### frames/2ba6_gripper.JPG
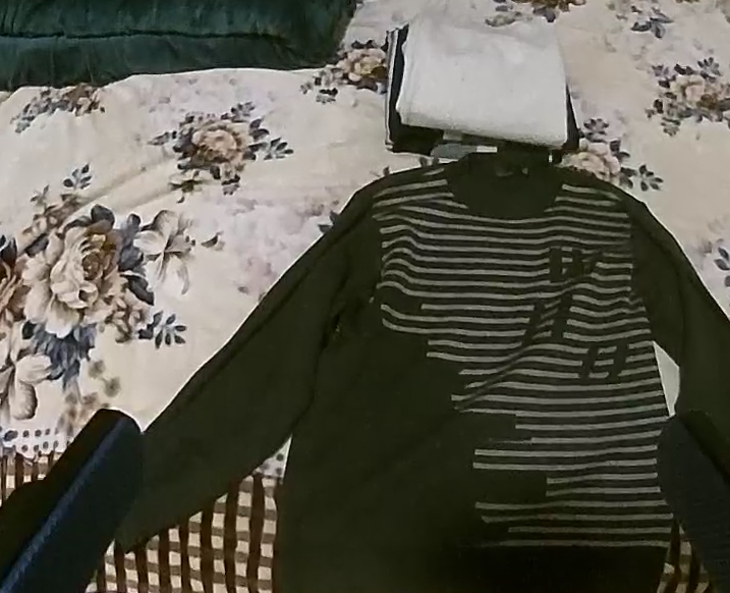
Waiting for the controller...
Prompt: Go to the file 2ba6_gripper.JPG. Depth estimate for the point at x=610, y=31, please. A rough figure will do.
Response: roughly 1.02 m

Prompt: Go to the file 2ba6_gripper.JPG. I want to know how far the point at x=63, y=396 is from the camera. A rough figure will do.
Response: roughly 0.76 m

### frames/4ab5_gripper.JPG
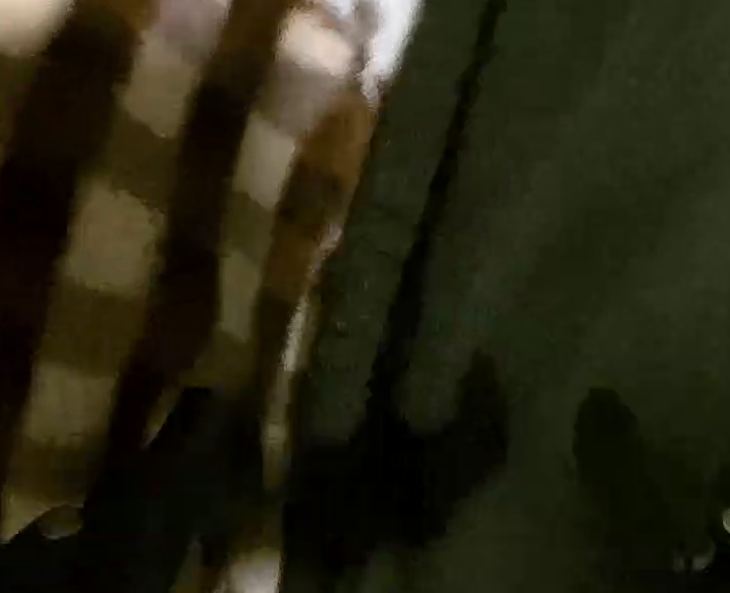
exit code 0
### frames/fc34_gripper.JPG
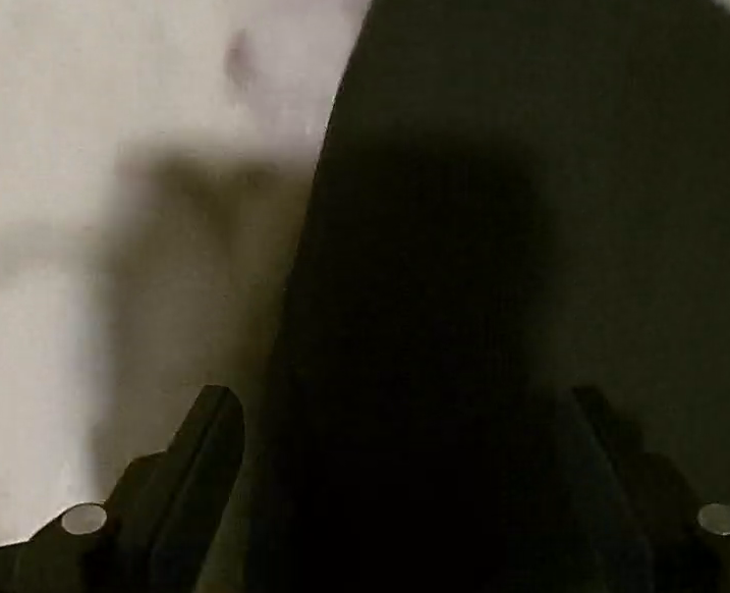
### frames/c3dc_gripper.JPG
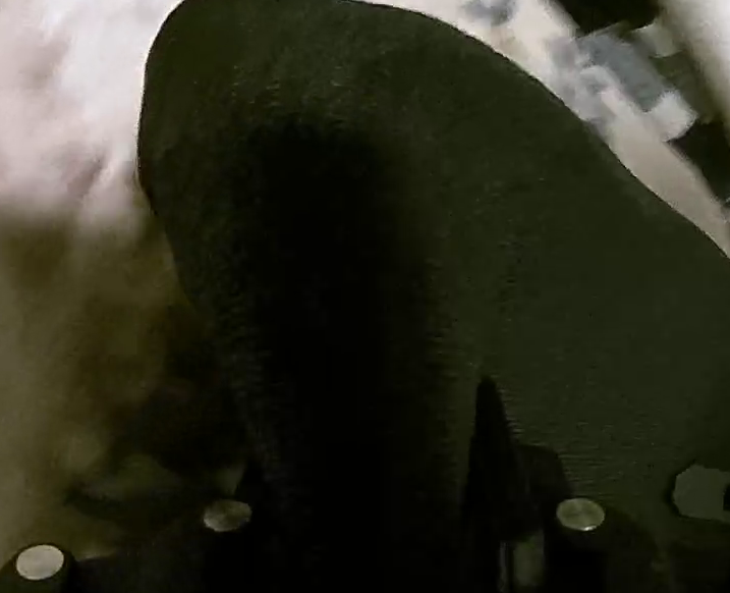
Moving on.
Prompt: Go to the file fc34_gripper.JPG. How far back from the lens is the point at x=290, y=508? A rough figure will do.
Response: roughly 0.14 m

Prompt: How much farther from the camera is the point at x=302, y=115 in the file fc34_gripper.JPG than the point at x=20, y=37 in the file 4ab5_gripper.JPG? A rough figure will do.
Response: 0.08 m

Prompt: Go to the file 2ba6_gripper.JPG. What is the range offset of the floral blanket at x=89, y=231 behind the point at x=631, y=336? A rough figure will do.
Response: roughly 0.12 m

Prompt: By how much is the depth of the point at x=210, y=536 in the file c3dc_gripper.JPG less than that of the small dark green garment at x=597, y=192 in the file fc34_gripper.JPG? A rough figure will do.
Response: 0.08 m

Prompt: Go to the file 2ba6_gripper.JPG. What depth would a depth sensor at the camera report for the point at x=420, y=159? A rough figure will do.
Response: roughly 0.92 m

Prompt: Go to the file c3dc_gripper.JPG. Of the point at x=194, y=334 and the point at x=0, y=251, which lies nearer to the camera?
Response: the point at x=0, y=251

